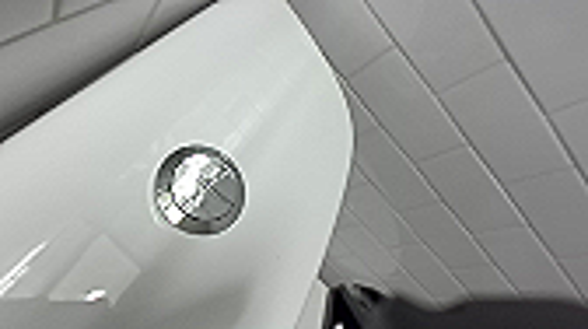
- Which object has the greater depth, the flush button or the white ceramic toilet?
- The white ceramic toilet
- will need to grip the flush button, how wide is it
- 5.8 cm
